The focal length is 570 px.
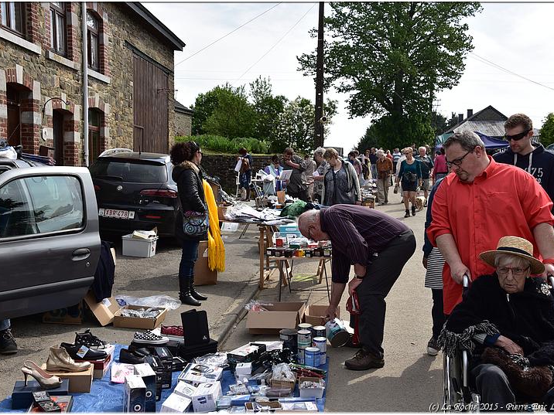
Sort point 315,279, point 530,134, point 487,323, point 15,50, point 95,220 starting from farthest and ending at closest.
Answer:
point 15,50 → point 315,279 → point 95,220 → point 530,134 → point 487,323

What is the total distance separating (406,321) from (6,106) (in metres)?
9.59

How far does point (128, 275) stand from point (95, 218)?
3007mm

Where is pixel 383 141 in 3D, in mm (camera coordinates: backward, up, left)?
(-47865, 5584, -9038)

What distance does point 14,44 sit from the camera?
12165mm

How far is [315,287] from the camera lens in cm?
861

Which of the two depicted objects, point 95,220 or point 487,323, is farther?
point 95,220

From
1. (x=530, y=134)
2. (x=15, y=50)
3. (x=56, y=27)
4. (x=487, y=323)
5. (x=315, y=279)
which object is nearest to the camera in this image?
(x=487, y=323)

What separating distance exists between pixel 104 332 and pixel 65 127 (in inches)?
413

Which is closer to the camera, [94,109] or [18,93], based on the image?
[18,93]

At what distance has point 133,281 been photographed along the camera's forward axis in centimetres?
851

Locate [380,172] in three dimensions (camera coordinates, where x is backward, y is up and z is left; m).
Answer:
(-21.04, 1.30, -3.86)

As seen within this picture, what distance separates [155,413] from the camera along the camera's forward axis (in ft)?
13.5

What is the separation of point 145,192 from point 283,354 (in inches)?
232

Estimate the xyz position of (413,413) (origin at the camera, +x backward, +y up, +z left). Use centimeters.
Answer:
(-418, -153, -101)

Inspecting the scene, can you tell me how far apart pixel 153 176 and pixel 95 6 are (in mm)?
8586

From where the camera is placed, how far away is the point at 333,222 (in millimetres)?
5056

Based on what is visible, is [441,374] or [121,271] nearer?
[441,374]

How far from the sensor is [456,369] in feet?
12.0

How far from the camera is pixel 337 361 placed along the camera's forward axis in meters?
5.48

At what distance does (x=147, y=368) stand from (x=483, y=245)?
8.96 feet

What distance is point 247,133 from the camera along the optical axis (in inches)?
1975

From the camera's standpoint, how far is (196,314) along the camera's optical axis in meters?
5.32
